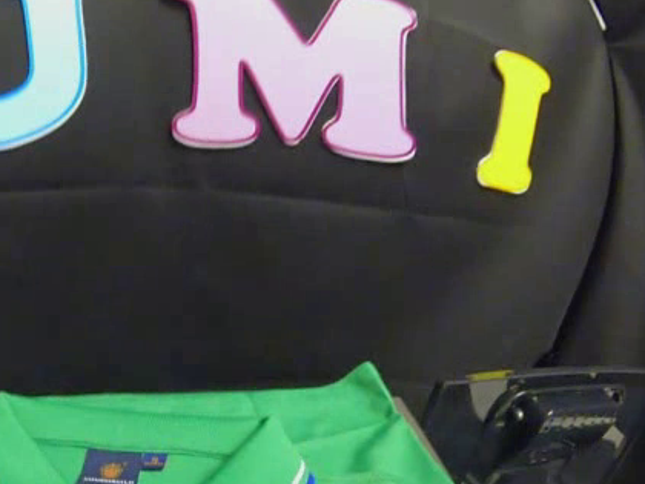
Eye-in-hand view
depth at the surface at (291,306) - 31.3 inches
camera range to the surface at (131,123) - 24.0 inches
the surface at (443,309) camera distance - 36.8 inches
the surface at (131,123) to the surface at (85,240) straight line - 7.7 inches
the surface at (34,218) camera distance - 23.2 inches
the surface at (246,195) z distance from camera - 27.9 inches
